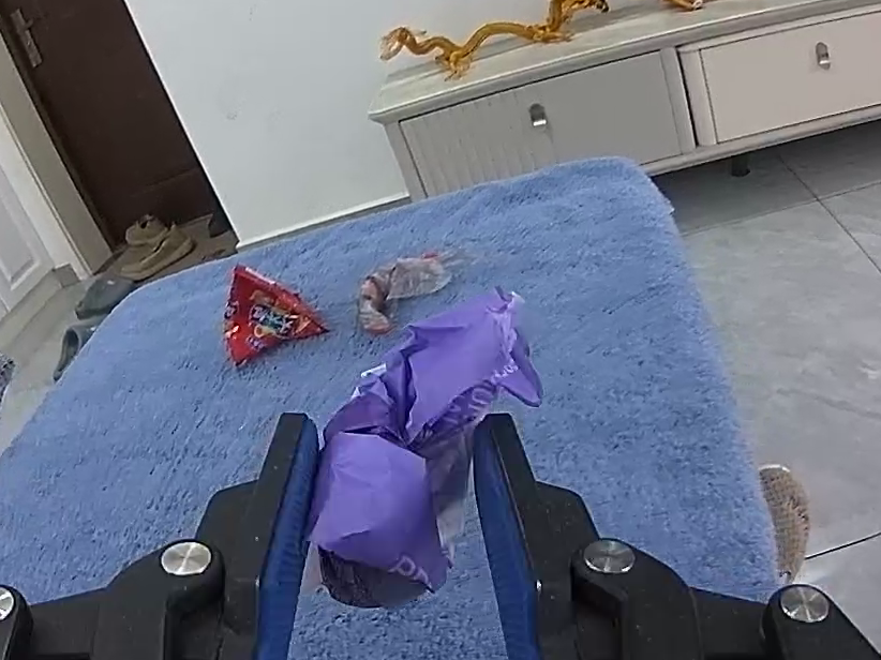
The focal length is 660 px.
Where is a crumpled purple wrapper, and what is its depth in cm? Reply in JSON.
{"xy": [406, 444], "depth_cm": 11.7}
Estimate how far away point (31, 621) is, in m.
0.064
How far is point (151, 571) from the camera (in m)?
0.071
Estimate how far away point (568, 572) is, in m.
0.073
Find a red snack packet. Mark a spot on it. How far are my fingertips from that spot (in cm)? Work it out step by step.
Where the fingertips would meet: at (400, 449), depth ~ 12.9 cm
Red snack packet: at (267, 320), depth ~ 50.7 cm
Forward = object depth - fingertip depth = 50.7 - 12.9 = 37.8 cm
Right of the fingertips ~ -10.0 cm
Down from the fingertips ~ 0.5 cm
Total distance = sqrt(forward**2 + right**2 + down**2) = sqrt(37.8**2 + (-10.0)**2 + 0.5**2) = 39.1 cm
